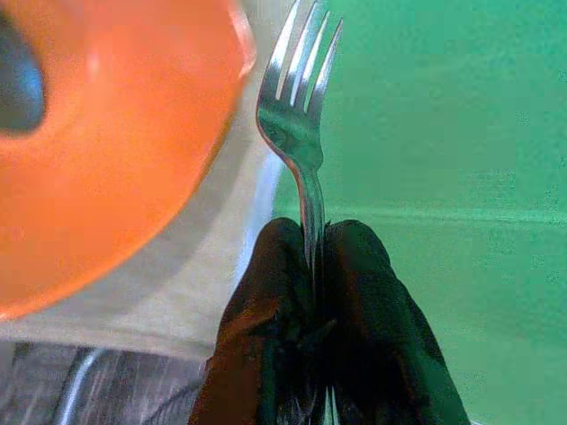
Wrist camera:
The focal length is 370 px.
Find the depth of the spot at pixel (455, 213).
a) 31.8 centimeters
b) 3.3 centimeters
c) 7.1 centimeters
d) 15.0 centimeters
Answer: d) 15.0 centimeters
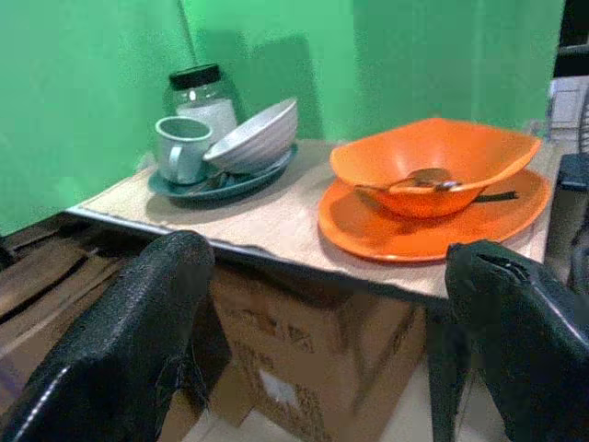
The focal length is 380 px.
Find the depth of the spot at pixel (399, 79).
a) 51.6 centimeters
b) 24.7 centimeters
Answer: a) 51.6 centimeters
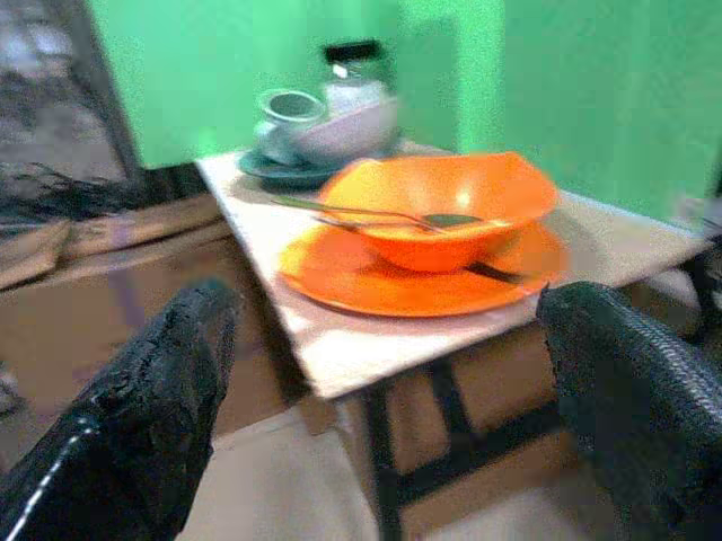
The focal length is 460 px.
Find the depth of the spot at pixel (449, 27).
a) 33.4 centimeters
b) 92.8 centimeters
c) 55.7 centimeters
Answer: c) 55.7 centimeters
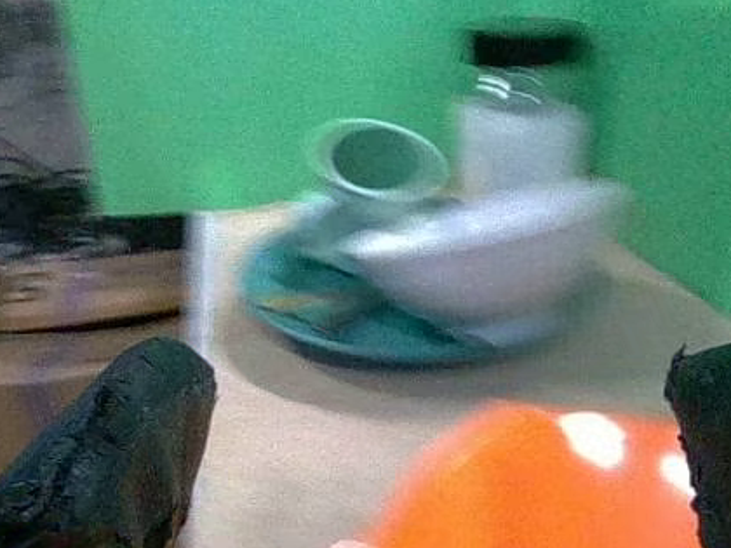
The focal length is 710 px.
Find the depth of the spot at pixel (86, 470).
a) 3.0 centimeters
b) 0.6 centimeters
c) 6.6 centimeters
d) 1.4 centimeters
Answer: c) 6.6 centimeters
